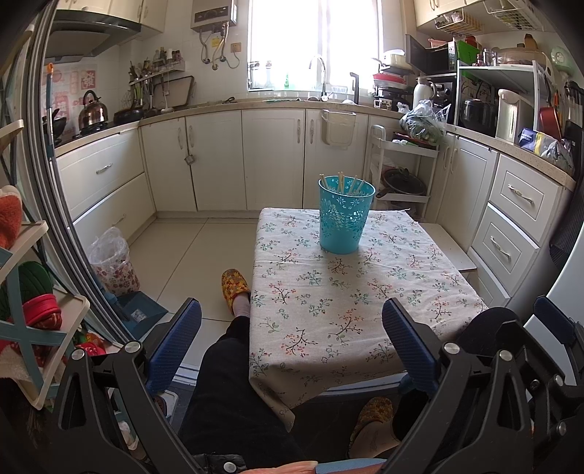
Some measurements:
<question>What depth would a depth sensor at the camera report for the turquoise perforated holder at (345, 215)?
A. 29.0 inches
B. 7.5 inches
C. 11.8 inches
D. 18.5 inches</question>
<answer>D.</answer>
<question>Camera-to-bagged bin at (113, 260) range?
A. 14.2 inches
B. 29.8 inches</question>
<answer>B.</answer>
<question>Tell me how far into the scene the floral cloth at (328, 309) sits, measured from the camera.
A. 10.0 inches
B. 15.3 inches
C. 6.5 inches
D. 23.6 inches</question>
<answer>B.</answer>
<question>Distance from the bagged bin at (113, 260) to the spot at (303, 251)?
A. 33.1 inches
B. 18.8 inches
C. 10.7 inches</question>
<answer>A.</answer>
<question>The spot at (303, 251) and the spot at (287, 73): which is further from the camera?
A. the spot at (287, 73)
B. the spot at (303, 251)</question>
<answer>A.</answer>
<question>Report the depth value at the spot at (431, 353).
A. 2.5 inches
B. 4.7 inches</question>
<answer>A.</answer>
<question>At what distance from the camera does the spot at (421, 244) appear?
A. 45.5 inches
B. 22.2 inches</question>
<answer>B.</answer>
